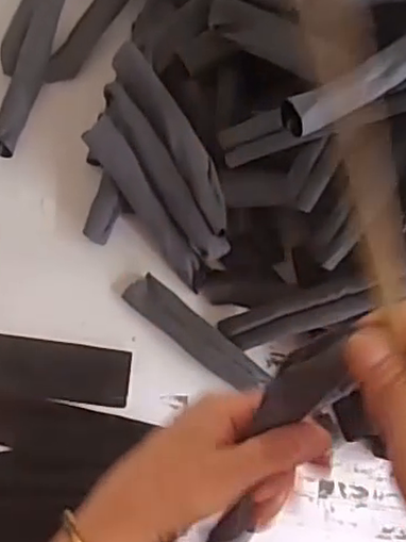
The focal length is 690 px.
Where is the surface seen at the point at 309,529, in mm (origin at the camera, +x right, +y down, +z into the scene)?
(95, 236, 645)

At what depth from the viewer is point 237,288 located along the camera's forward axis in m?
0.668

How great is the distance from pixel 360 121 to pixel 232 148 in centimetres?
11.0

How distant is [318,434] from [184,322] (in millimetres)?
277

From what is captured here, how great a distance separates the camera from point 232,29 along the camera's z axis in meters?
0.621

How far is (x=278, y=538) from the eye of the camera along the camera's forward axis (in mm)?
638

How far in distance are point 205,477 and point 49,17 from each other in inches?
19.48

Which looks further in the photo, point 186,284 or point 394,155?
point 186,284

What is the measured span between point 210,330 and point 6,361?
19.4cm

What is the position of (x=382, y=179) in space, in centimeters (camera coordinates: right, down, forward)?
(14.2, -7.4, 58.5)

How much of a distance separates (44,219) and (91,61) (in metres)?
0.179

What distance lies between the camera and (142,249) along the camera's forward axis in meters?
0.671

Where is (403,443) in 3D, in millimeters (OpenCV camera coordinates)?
(92, 81, 339)

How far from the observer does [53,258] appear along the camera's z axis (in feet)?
2.164

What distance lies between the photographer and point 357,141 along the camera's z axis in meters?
0.587

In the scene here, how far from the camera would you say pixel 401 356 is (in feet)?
1.154

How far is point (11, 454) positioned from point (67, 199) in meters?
0.253

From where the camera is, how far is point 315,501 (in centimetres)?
65.1

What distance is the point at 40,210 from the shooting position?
2.194ft
